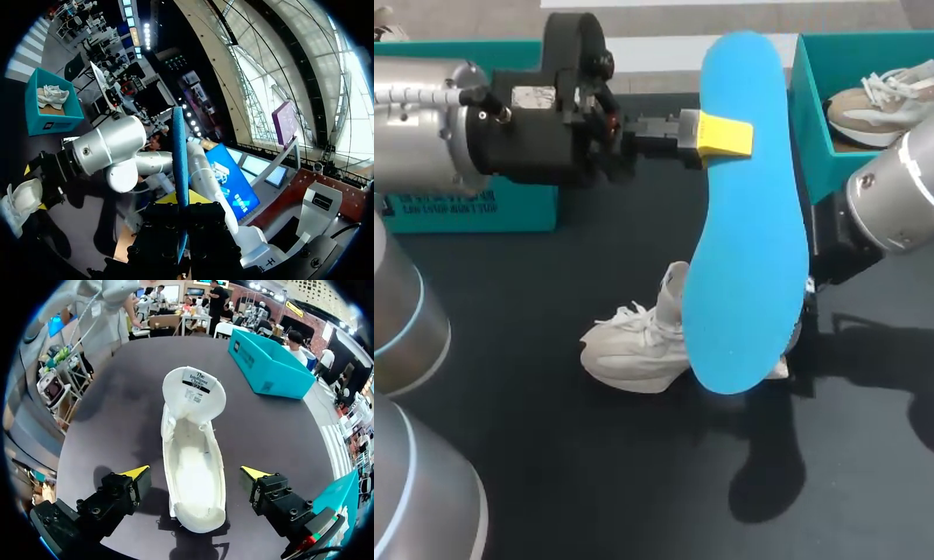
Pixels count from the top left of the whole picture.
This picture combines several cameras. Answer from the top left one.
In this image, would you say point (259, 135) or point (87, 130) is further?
point (259, 135)

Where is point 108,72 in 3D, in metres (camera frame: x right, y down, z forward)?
(-1.988, -1.795, 2.308)

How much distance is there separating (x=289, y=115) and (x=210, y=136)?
17.079 feet

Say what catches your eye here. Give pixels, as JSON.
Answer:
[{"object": "insole", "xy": [179, 146]}]

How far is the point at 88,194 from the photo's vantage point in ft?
1.476

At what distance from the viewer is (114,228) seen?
46.2 cm

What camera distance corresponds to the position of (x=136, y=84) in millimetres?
5225

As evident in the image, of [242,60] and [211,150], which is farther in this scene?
[242,60]

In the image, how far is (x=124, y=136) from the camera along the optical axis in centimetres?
25.9

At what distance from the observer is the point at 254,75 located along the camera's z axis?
14.726ft

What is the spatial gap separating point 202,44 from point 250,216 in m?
6.616

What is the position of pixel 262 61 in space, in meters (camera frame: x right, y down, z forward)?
(3.296, -3.525, 3.660)

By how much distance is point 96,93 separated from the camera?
2.463m

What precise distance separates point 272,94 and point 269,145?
7.367ft

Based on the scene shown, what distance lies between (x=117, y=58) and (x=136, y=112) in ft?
9.133

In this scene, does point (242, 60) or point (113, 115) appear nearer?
point (113, 115)

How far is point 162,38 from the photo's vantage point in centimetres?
461.7

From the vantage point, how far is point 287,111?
1531 millimetres
